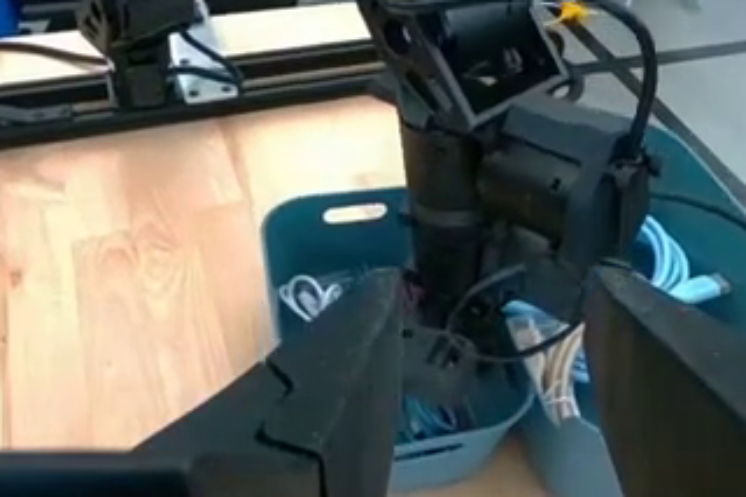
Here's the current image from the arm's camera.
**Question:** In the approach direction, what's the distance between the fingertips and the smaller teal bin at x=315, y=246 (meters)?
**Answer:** It's 0.395 m.

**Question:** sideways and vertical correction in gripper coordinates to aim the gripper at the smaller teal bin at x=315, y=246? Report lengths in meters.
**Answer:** You'd move 0.084 m left and 0.190 m down.

